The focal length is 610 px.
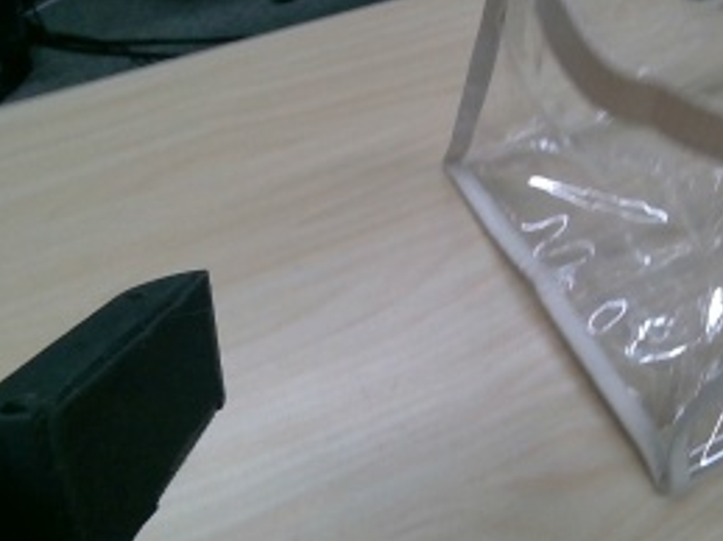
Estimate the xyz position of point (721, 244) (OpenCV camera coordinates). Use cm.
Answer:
(18.1, -1.3, 28.2)

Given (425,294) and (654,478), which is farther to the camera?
(425,294)

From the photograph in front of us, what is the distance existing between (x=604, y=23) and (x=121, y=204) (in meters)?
0.332

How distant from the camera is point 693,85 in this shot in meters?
0.354

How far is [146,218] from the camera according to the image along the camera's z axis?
341 mm

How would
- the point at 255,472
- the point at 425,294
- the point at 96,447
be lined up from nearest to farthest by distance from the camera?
the point at 96,447
the point at 255,472
the point at 425,294

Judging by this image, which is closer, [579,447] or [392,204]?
[579,447]

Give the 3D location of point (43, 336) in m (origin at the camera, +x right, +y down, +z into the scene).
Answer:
(-0.145, 0.030, 0.304)

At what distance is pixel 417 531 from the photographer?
228 millimetres

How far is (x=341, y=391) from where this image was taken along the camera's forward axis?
0.872 ft

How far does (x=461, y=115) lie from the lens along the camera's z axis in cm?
31.0

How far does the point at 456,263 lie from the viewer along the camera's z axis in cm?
29.7

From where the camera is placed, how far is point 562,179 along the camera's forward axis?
31.9 centimetres

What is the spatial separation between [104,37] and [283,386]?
1.590 metres

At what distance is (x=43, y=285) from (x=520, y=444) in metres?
0.242

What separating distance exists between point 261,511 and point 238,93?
0.261 m

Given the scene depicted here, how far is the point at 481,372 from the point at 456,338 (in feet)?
0.066

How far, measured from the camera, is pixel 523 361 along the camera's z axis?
0.262m

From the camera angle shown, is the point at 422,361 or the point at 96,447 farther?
the point at 422,361

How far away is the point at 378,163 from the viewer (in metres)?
0.346

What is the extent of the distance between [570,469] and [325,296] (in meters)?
0.136

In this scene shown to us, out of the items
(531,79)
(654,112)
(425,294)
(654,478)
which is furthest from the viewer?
(531,79)

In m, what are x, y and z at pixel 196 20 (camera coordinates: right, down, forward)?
(-0.411, -0.637, 1.608)
